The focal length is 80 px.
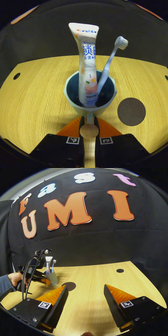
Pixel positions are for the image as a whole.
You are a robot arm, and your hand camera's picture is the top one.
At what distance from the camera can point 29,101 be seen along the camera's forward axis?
0.648 ft

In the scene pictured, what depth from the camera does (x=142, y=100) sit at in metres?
0.174

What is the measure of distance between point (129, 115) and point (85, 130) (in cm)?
13.7

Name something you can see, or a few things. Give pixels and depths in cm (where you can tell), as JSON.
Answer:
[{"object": "dark round coaster", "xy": [131, 111], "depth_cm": 15.7}, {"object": "wooden desktop", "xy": [36, 100], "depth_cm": 20.0}, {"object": "light blue toothbrush", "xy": [109, 63]}, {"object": "pale green cup", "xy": [90, 107]}, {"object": "white toothpaste tube", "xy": [87, 63]}]

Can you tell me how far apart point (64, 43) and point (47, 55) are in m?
0.137

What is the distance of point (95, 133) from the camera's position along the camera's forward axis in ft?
0.245

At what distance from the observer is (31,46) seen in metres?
0.284

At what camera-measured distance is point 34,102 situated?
19.5 cm

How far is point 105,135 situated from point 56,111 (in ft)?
0.484

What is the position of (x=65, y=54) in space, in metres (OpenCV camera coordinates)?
(-0.096, -0.173, 0.357)

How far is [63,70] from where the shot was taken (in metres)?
0.280

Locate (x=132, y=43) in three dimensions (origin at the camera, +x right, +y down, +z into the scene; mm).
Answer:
(215, -209, 232)

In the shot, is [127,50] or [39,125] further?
[127,50]

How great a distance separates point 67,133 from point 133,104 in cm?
18.5

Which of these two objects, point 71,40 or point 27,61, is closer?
point 71,40

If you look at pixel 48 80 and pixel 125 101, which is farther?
pixel 48 80

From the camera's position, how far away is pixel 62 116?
0.169 metres

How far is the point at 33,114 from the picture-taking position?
16.9 centimetres
